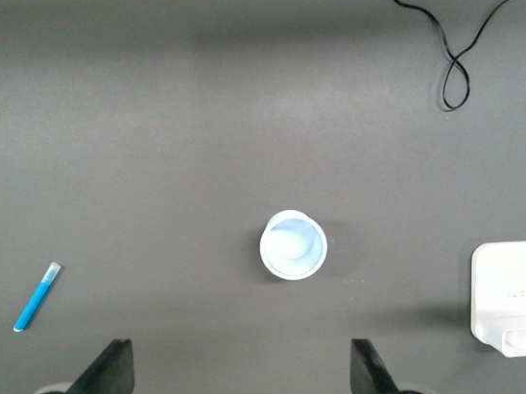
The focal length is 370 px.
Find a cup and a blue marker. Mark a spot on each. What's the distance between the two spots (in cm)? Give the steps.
Cup: pixel (293, 242), depth ≈ 59.0 cm
Blue marker: pixel (43, 287), depth ≈ 60.3 cm
Difference in the image plane ≈ 41.3 cm
Depth difference = 60.3 - 59.0 = 1.3 cm
Total distance = √(difference in the image plane² + depth difference²) = √(41.3² + 1.3²) = 41.3 cm
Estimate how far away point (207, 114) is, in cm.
58.0
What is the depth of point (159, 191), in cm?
59.2
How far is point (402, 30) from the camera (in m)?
0.568
